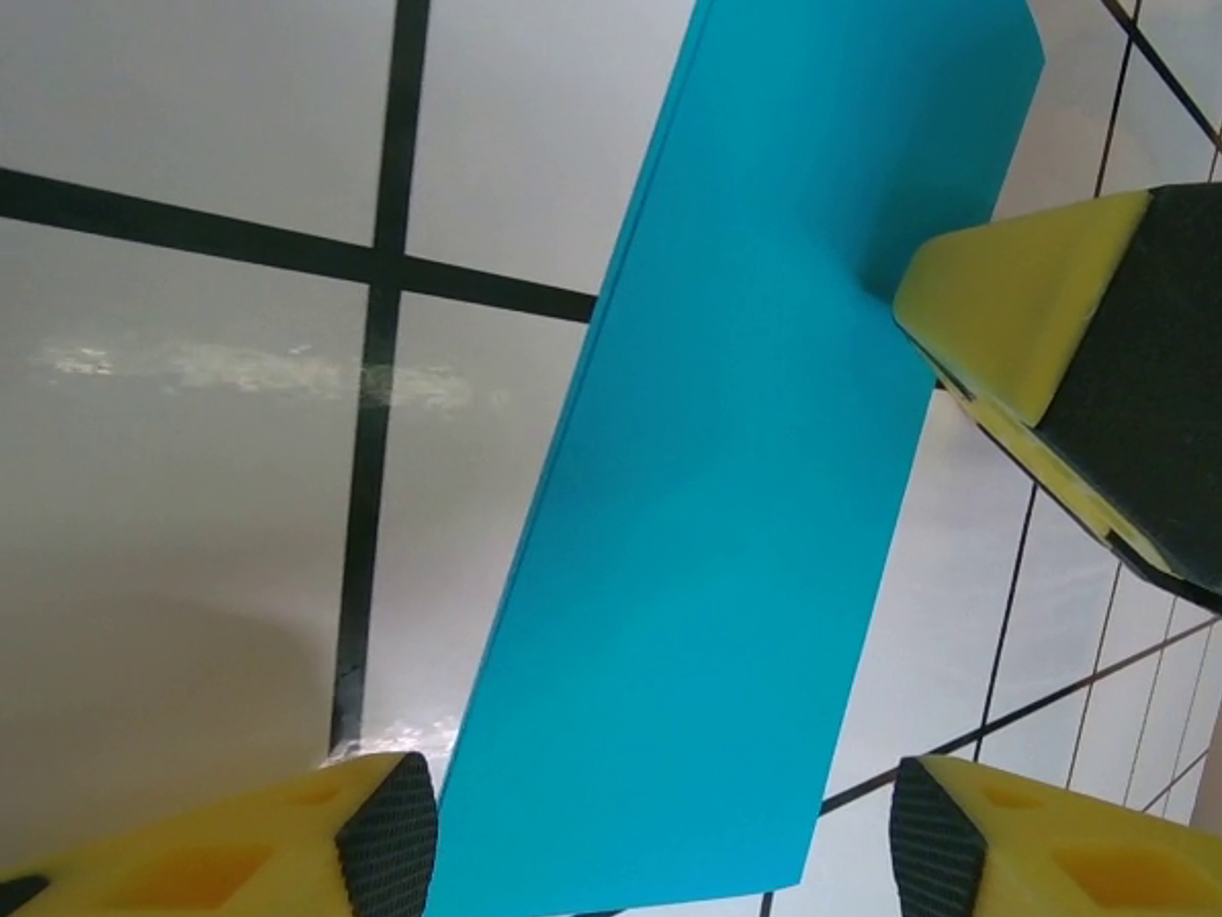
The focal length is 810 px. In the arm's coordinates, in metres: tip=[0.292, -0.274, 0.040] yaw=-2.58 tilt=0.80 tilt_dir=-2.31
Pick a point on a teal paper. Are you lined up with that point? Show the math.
Teal paper: pixel (643, 758)
Spot straight below the gripper: (505, 694)
Offset right in the image ≈ 0.026 m
Offset up in the image ≈ -0.022 m
Image right, in the arm's axes = (cos(yaw), sin(yaw)) = (cos(-2.58), sin(-2.58)) = (-0.846, -0.533)
Image up, in the arm's axes = (-sin(yaw), cos(yaw)) = (0.533, -0.846)
Move = offset right · image right + offset up · image up = 0.026 · (-0.846, -0.533) + (-0.022) · (0.533, -0.846) = (-0.034, 0.005) m
Target = tip + move = (0.292, -0.274) + (-0.034, 0.005) = (0.258, -0.269) m
Distance to move = √((-0.034)² + 0.005²) = 0.034 m
Lined up (within 0.02 m)? 0.034 ≥ 0.02, so no
